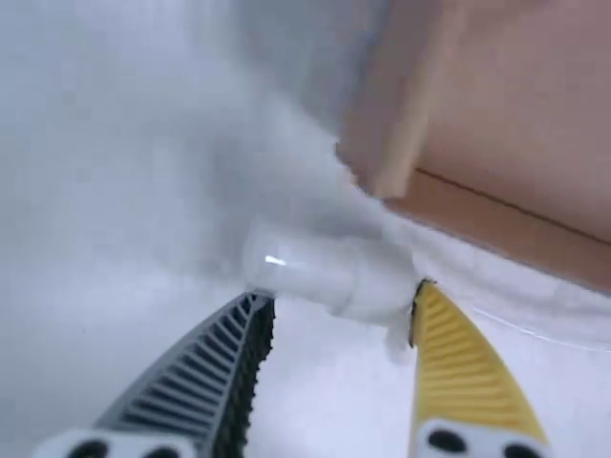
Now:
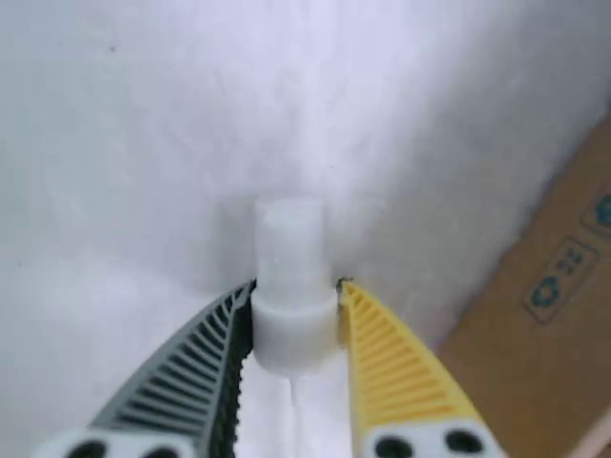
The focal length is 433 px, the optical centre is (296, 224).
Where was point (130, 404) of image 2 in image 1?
on the gripper
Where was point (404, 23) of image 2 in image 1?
out of view
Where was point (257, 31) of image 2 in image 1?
out of view
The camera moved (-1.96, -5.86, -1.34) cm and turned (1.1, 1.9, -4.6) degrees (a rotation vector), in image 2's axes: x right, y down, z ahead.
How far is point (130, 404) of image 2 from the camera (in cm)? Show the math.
Same point in image 1: it moves with the camera, so can't triangulate
Estimated depth ≈ 8.3 cm
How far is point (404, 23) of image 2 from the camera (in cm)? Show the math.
Same point in image 1: out of view, so can't triangulate
Estimated depth ≈ 11.0 cm
